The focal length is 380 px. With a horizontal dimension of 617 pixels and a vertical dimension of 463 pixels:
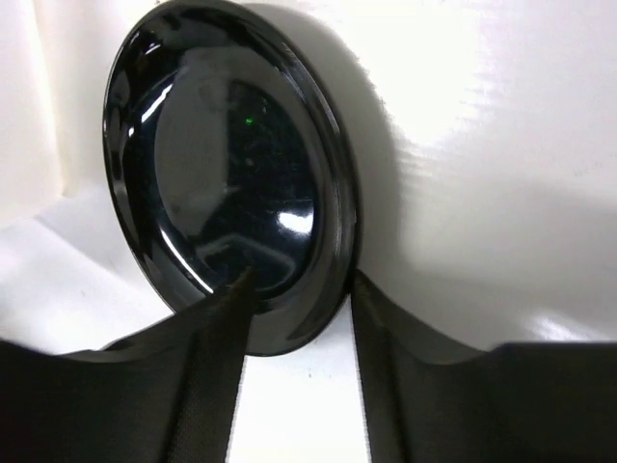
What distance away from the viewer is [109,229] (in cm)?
24.6

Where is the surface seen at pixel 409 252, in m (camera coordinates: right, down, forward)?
(0.032, 0.008, 0.130)

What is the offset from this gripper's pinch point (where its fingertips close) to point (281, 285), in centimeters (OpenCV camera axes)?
(-0.9, 0.4, 0.5)

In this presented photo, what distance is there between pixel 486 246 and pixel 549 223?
0.02m

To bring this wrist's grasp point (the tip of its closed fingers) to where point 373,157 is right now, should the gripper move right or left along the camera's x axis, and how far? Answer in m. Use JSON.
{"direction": "right", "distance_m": 0.025}

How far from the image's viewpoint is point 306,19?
0.13 m

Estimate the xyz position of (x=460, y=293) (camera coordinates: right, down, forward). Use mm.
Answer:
(47, 21, 124)

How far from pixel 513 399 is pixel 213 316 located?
0.247ft

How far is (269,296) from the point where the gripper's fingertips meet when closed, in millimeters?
20

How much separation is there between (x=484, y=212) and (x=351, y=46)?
2.61 inches

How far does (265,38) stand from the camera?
120mm

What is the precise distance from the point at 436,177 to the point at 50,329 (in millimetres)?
413

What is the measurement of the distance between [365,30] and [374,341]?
92 millimetres

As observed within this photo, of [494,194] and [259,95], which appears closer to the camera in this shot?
[494,194]

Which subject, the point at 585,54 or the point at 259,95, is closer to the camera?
the point at 585,54

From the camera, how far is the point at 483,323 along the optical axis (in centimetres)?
12.2

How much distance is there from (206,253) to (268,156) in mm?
62

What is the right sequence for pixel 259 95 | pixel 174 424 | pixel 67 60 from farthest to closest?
pixel 67 60, pixel 259 95, pixel 174 424

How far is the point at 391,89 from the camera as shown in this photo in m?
0.12

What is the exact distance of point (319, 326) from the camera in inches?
5.71

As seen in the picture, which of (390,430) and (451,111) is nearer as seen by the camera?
(390,430)

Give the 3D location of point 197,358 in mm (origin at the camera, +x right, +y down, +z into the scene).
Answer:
(-26, 28, 82)

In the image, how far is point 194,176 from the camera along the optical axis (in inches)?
6.61

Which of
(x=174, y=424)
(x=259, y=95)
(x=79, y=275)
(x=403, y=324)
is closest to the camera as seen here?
(x=174, y=424)

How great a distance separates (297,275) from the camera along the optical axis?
0.15 metres

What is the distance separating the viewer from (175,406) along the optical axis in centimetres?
7.0

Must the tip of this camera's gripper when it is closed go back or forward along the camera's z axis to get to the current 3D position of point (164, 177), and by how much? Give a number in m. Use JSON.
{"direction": "forward", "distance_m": 0.031}
